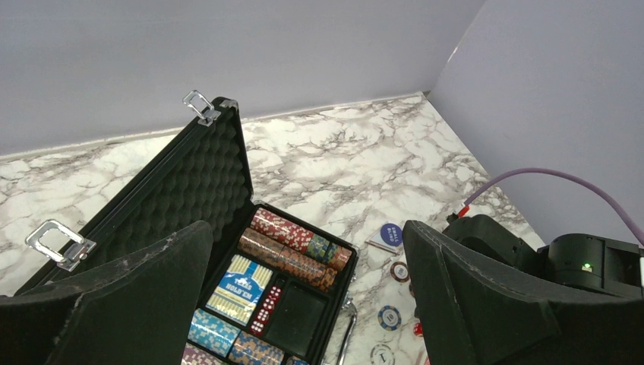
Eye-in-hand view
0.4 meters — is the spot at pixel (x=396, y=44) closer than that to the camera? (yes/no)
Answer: no
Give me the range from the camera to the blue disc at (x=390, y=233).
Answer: 0.647 meters
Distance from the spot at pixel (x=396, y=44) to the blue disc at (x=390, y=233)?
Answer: 0.439 meters
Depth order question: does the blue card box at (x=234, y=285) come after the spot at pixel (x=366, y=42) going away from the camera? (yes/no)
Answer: no
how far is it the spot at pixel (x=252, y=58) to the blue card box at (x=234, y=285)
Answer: 0.409 meters
